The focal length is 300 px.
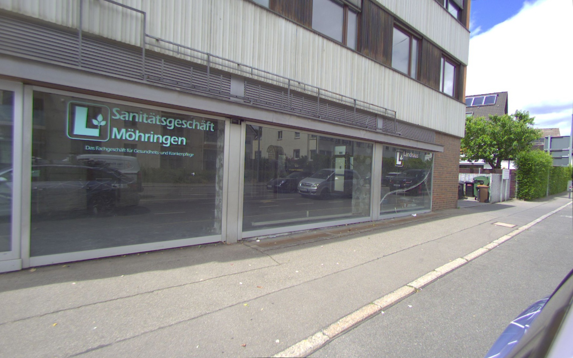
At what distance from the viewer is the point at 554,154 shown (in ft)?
66.5

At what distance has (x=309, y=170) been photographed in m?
19.9

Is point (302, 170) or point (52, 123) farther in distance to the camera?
point (302, 170)

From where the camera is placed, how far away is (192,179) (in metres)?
11.0

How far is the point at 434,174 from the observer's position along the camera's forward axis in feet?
36.5

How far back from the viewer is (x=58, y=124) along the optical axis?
7433 millimetres

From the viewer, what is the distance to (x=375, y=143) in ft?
28.4

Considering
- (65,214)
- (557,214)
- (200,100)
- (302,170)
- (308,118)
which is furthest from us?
(302,170)

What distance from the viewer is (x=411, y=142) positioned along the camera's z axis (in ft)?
30.8

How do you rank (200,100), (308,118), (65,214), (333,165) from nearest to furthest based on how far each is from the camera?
(200,100) → (308,118) → (65,214) → (333,165)

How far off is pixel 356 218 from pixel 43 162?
8.07m

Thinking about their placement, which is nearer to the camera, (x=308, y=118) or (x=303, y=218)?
(x=308, y=118)

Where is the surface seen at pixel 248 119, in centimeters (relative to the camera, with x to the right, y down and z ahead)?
(-68, -106, 585)

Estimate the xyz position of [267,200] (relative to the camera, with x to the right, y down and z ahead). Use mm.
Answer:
(-599, 970, 12047)

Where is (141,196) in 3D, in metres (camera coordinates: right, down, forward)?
(-4.46, 0.62, 9.34)

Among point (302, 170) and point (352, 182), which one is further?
point (302, 170)

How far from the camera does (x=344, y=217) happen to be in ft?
26.8

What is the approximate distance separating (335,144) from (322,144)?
3.07 ft

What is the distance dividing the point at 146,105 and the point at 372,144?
633 centimetres

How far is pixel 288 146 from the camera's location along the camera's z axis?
20641 mm

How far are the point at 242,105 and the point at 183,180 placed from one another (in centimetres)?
611

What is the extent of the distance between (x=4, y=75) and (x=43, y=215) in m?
4.85

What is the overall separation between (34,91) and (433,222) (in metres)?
9.54
